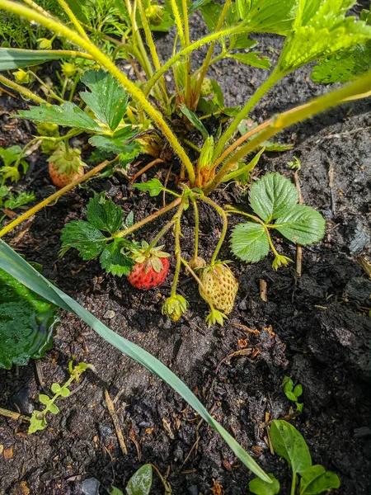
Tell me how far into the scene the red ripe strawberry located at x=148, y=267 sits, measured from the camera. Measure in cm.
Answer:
36.6 centimetres
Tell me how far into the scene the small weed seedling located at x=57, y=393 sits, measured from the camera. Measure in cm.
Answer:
35.9 centimetres
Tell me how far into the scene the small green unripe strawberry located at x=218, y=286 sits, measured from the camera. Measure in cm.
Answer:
36.2 centimetres
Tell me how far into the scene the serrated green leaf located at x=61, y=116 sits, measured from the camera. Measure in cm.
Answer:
33.2 centimetres
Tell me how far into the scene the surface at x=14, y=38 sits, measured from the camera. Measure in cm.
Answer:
46.1 centimetres
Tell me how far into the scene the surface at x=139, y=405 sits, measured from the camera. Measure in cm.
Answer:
35.6 centimetres
